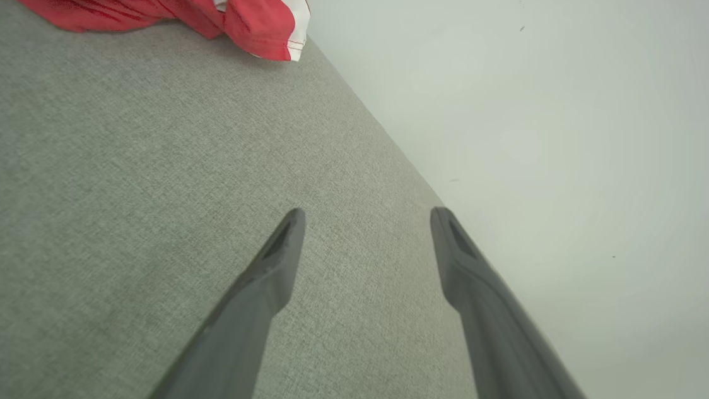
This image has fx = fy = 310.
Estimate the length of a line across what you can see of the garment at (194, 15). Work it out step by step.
Actual size ≈ 19.6 cm
Endpoints: (39, 15), (310, 15)
Size in the image = 310 − 39 = 271 px
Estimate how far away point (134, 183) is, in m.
0.155
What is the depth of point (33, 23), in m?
0.148
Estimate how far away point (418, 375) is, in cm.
24.8
